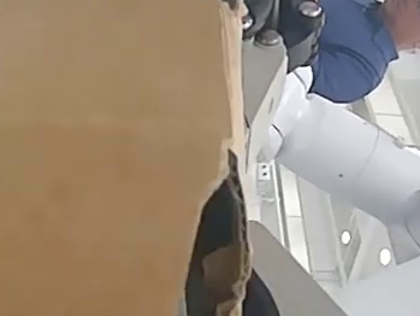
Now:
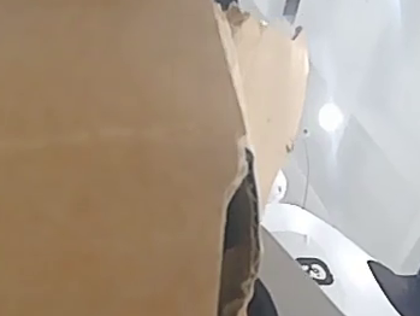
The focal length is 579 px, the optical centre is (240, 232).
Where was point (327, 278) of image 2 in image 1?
out of view
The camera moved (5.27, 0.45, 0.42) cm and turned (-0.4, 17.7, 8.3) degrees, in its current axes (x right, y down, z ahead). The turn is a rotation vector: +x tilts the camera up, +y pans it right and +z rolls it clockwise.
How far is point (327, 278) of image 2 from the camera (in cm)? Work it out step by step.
In image 1: out of view, so can't triangulate
Estimated depth ≈ 46.9 cm
